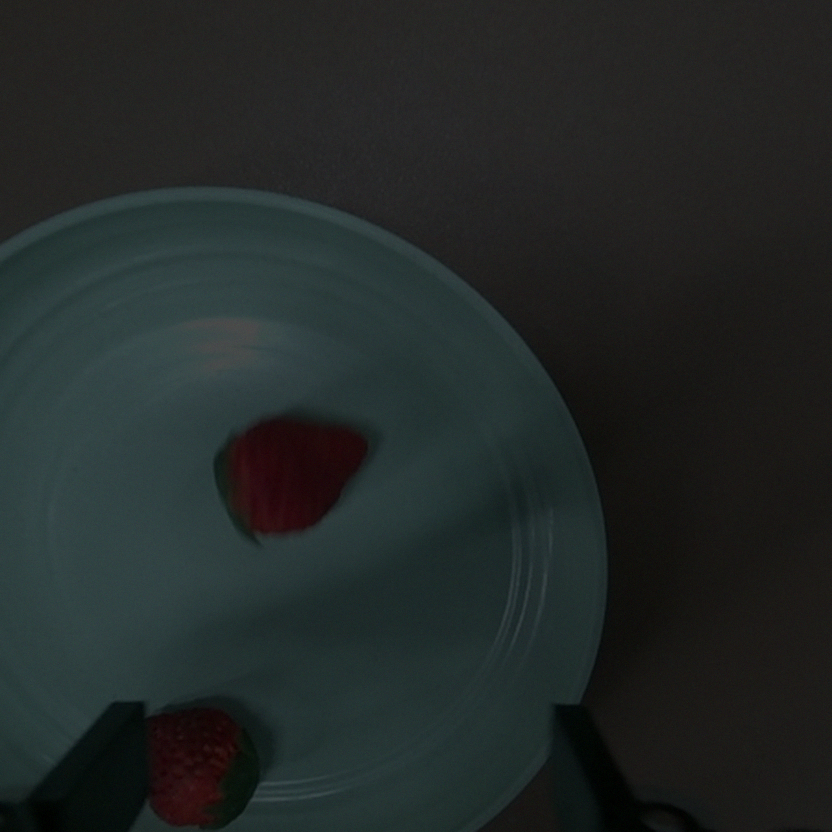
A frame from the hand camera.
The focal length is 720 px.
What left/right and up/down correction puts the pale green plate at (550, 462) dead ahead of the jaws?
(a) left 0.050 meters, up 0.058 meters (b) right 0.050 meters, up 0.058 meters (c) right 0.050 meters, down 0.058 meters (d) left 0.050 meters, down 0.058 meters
b
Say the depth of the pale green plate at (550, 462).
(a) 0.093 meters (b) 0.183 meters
b
